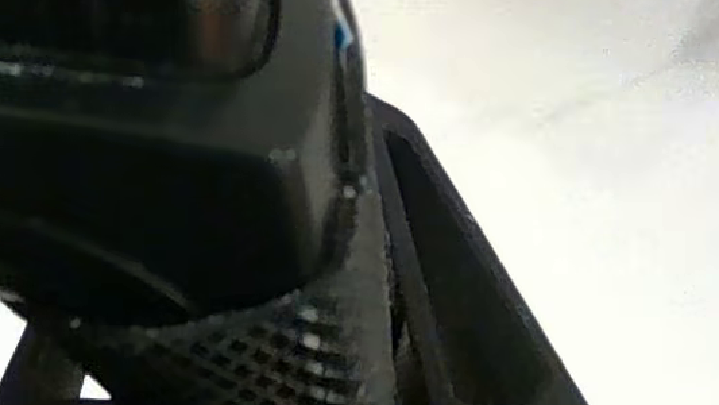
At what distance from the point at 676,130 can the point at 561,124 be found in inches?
1.59

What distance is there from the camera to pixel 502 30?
0.340m

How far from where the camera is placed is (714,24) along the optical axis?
29.8 centimetres

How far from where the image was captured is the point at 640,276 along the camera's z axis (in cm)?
35.9

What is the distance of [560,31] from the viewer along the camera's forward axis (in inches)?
12.88

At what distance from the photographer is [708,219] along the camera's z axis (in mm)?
332

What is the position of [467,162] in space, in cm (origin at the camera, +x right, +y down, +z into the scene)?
(4.3, -1.7, 37.5)

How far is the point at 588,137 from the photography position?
34.2 centimetres

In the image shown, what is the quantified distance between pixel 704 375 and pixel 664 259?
0.160ft

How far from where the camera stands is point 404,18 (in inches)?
14.20

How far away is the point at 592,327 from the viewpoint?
1.255 feet

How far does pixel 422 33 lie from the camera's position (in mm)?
359

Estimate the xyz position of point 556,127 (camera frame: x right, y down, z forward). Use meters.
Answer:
(0.072, -0.029, 0.348)

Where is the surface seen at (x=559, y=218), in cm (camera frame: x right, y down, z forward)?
(7.7, 0.5, 36.8)

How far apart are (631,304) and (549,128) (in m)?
0.077
